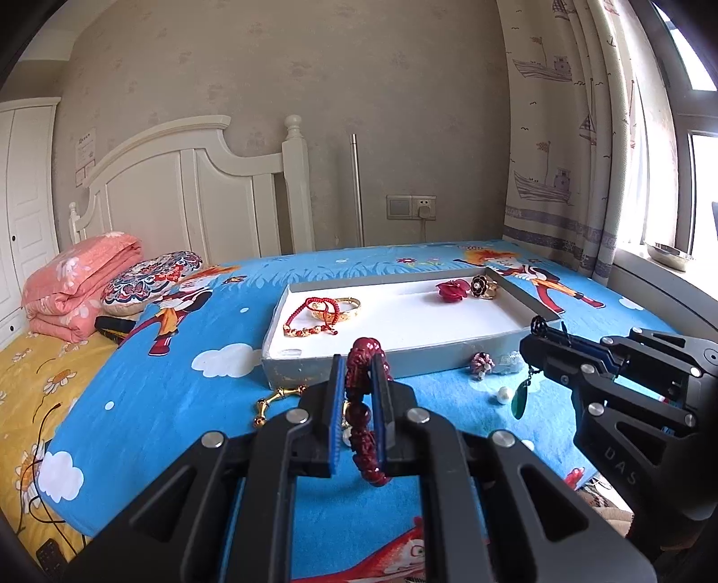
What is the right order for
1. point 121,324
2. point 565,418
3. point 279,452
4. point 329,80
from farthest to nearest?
point 329,80 > point 121,324 > point 565,418 > point 279,452

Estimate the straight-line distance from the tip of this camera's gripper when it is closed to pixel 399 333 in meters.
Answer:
0.16

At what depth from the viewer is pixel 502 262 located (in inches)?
19.67

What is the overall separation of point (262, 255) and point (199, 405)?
82.2cm

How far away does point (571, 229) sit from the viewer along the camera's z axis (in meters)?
0.55

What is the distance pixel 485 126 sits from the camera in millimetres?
772

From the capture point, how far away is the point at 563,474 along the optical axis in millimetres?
111

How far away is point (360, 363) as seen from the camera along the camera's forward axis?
10.8 centimetres

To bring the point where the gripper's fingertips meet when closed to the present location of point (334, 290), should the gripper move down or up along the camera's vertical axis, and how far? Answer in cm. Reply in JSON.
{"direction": "up", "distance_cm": 4.2}

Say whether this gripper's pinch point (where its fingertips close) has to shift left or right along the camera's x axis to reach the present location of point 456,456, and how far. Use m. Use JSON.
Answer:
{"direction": "right", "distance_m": 0.023}

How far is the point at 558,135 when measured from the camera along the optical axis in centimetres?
48.6

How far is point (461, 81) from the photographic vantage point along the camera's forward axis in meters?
0.71

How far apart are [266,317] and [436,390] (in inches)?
8.96

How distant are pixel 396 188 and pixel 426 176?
113mm

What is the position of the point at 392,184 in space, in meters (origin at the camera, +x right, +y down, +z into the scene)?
(0.118, -0.374, 0.882)

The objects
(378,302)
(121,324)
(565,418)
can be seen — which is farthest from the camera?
(121,324)

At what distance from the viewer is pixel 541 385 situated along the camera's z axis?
19.2 cm

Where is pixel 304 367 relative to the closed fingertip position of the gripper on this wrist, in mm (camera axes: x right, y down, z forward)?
(-42, 21, 77)

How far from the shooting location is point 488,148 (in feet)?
2.64

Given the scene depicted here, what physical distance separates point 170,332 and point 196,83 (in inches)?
42.52

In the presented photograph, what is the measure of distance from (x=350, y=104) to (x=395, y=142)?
20.7 cm

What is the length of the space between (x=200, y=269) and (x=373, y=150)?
67.4 cm

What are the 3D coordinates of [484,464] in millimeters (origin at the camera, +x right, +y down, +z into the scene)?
(33, 44, 57)

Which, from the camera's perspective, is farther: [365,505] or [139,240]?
[139,240]

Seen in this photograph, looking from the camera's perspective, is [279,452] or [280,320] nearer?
[279,452]

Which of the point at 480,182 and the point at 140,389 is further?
the point at 480,182

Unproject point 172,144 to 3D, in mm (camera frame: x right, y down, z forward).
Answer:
(-726, -591, 779)
